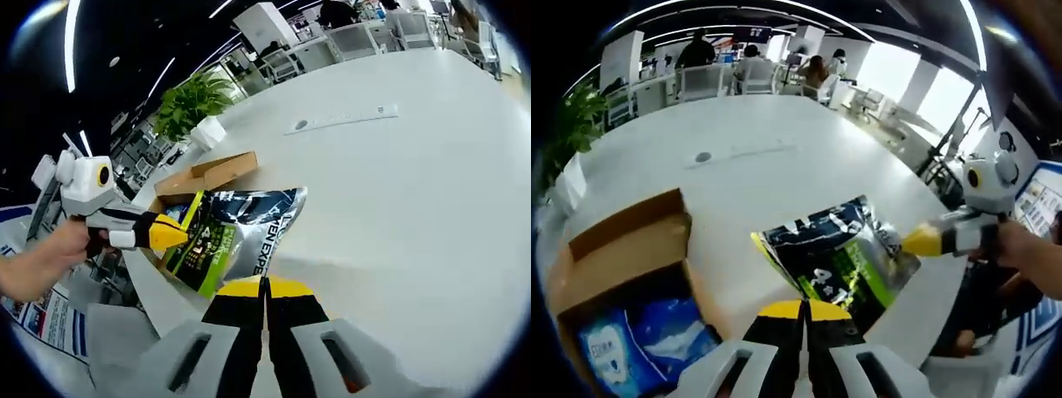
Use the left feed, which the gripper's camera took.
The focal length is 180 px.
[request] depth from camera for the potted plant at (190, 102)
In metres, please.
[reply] ~0.613 metres
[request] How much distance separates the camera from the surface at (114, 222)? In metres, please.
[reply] ~0.163 metres
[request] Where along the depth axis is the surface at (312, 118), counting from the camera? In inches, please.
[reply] ~17.6 inches
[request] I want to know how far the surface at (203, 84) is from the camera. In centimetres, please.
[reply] ~60.6 centimetres
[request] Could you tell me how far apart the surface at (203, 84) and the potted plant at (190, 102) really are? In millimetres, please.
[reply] ~94 millimetres
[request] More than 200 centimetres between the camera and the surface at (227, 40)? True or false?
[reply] true
